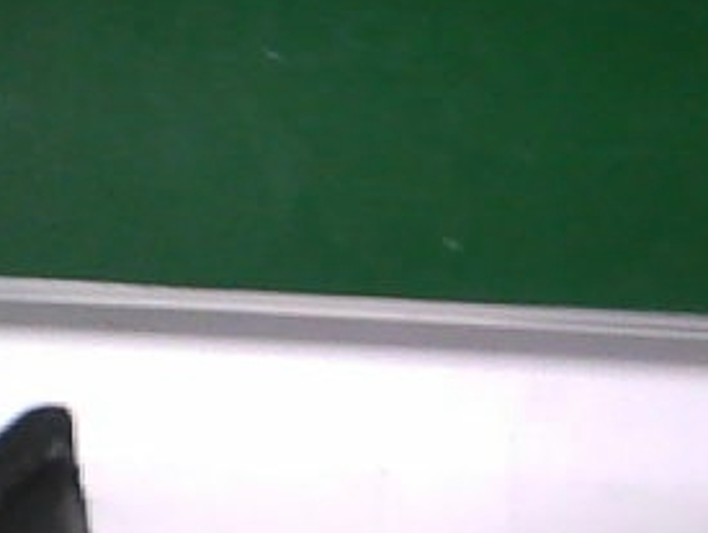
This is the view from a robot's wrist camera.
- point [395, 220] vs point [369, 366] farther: point [369, 366]
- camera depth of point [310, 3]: 10.5 inches
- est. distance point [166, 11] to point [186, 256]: 2.1 inches
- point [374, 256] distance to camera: 10.1 inches
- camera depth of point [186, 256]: 10.3 inches
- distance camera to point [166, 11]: 10.7 inches
